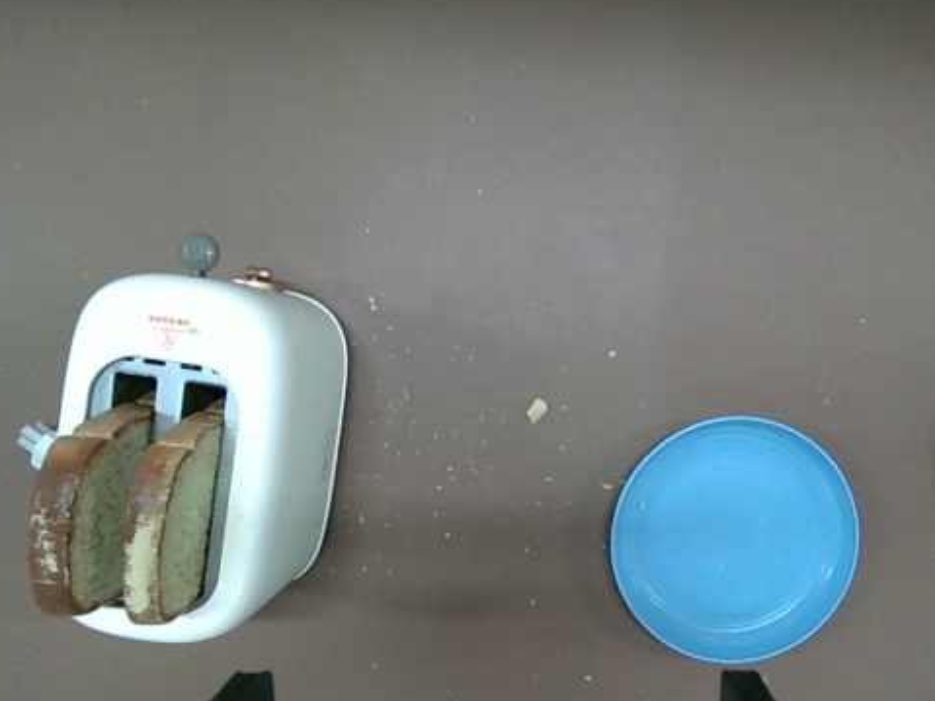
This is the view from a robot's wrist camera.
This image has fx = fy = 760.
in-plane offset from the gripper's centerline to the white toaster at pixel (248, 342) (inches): left: 6.5 / up: 2.8
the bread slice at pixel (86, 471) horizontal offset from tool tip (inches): left: 8.9
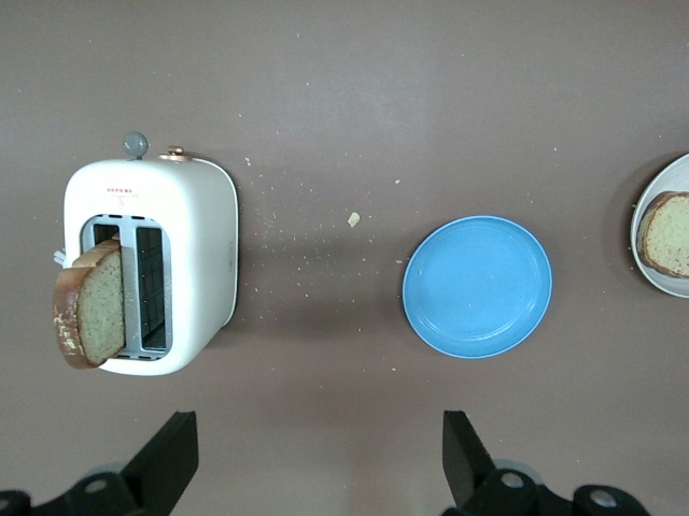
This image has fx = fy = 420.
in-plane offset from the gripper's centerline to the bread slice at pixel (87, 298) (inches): left: 8.6 / up: 0.5
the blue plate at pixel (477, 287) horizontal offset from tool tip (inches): right: 7.3
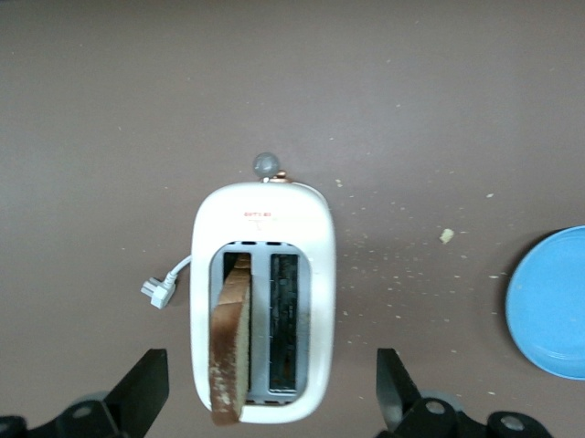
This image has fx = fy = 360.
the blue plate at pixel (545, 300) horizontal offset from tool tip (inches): right: 13.1
